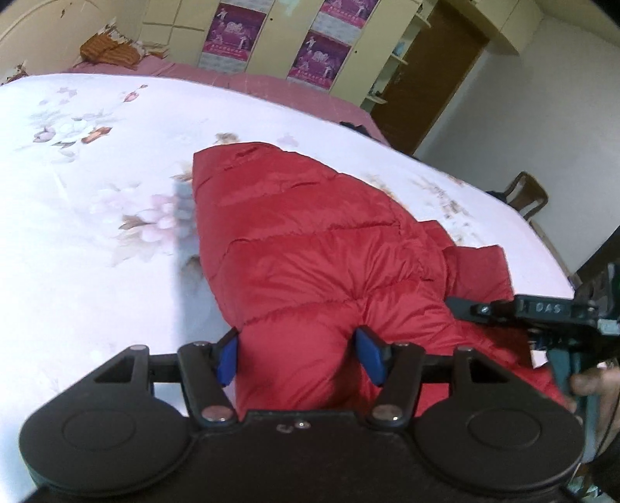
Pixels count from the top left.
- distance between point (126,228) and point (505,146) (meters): 3.1
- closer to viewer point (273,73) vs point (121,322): point (121,322)
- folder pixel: not visible
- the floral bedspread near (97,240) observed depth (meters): 0.2
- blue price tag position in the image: blue price tag not visible
